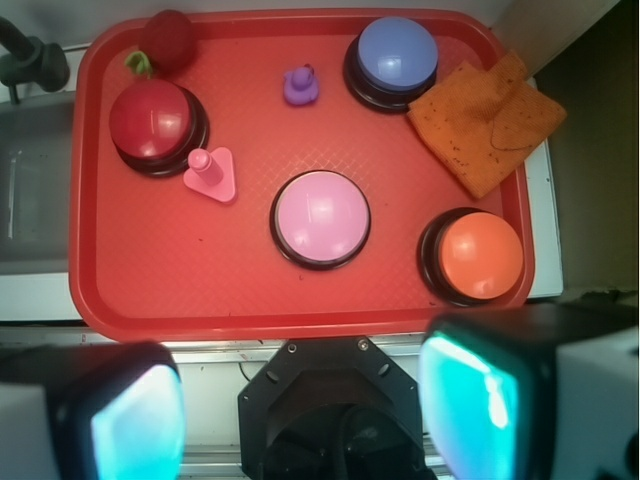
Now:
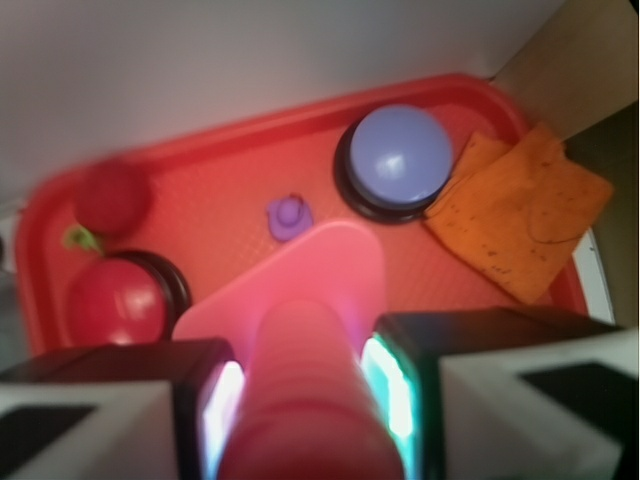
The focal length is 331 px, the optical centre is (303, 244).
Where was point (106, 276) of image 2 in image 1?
[151, 91]
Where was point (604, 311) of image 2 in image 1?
[549, 230]
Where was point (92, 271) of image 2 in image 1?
[141, 87]
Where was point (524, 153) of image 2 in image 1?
[496, 74]
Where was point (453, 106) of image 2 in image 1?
[452, 39]
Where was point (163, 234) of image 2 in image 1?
[200, 81]
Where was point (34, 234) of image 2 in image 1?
[99, 63]
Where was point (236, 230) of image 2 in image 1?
[257, 89]
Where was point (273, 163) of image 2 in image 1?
[298, 47]
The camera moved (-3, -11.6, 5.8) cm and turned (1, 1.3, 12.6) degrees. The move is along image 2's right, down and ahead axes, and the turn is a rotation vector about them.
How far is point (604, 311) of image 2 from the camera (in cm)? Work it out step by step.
Match in image 1: (549, 230)
Lens distortion: too large to triangulate
Estimated depth ≈ 25.5 cm
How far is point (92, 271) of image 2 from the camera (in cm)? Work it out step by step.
Match in image 1: (141, 87)
Lens distortion: too large to triangulate
Estimated depth ≈ 21.7 cm
